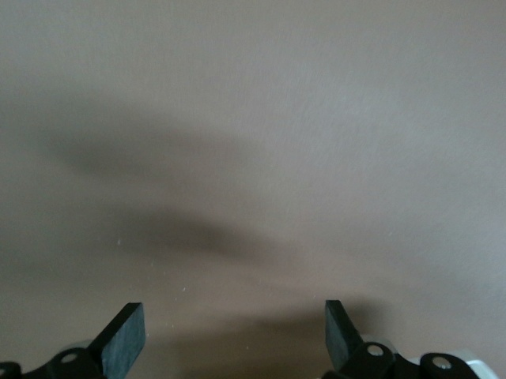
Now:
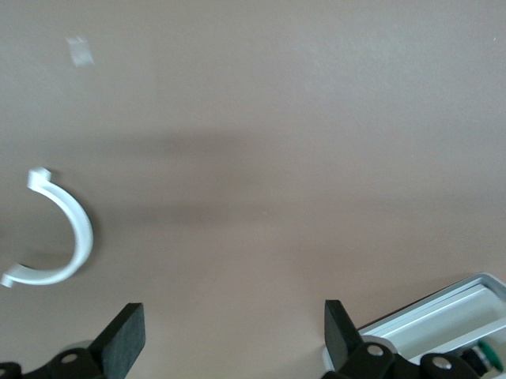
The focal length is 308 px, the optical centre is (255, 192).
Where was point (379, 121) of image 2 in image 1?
[361, 162]
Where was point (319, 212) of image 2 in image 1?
[213, 273]
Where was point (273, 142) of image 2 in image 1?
[176, 125]
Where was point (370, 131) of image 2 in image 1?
[341, 172]
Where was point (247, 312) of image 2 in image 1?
out of view
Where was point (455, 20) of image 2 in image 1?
out of view
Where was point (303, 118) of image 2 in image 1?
[242, 105]
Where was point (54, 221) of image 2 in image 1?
out of view
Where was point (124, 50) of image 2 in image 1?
out of view
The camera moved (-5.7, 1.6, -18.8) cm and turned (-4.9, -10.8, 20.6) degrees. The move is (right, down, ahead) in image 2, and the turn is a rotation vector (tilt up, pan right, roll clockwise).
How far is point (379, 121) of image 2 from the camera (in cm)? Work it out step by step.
Match in image 1: (361, 162)
Lens distortion: small
Corrected for the turn = (361, 162) rotated by (4.9, 10.8, -20.6) degrees = (408, 82)
Disparity in y = 82 - 121 = -39 px
Pixels from centre = 82 - 192 = -110 px
Depth = (focal length × move down - pixels from centre × move ahead) / disparity = (308 × 1.6 - (-110) × (-18.8)) / (-39) = (492.8 - 2068) / (-39) = -1575.2 / (-39) = 40.4 cm
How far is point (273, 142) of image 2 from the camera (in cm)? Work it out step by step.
Match in image 1: (176, 125)
Lens distortion: small
Corrected for the turn = (176, 125) rotated by (4.9, 10.8, -20.6) degrees = (211, 122)
Disparity in x = 211 - 273 = -62 px
Pixels from centre = 211 - 255 = -44 px
Depth = (focal length × move right - pixels from centre × move ahead) / disparity = (308 × (-5.7) - (-44) × (-18.8)) / (-62) = (-1755.6 - 827.2) / (-62) = -2582.8 / (-62) = 41.7 cm
